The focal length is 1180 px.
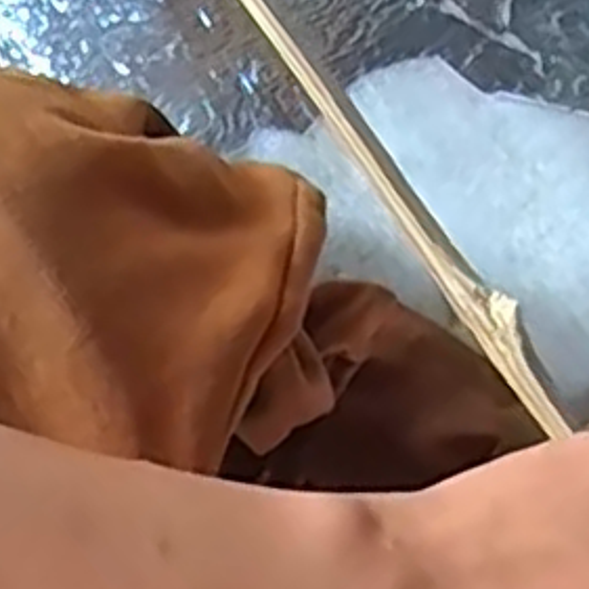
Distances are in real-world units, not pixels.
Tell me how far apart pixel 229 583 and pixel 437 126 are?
0.998ft

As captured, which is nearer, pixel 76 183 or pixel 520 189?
pixel 76 183

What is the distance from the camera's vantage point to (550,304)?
0.500 m

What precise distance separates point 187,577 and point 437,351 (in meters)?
0.253

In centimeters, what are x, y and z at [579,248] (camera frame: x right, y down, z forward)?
(12.1, -2.0, 50.0)

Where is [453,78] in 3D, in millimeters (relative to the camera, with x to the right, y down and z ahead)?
(70, -95, 518)

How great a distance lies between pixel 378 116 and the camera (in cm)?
51.2

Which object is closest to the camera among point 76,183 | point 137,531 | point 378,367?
point 137,531

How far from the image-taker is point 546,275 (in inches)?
19.74

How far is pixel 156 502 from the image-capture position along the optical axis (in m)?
0.260

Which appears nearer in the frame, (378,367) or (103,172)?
(103,172)

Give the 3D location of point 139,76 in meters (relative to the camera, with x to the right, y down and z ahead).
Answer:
(-0.069, -0.097, 0.522)

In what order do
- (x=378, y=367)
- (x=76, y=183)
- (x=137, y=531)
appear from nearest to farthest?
1. (x=137, y=531)
2. (x=76, y=183)
3. (x=378, y=367)

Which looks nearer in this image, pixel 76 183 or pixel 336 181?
pixel 76 183

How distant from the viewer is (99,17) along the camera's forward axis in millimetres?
540

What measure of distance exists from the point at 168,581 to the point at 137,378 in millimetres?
74

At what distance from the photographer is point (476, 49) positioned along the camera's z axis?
1.725 ft

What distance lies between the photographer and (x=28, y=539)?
249mm

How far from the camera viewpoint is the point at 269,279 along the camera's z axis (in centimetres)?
34.0

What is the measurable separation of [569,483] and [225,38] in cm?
31.7

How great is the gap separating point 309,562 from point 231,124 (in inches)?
11.22

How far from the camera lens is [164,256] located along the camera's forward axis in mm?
326

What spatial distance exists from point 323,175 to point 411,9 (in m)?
0.090
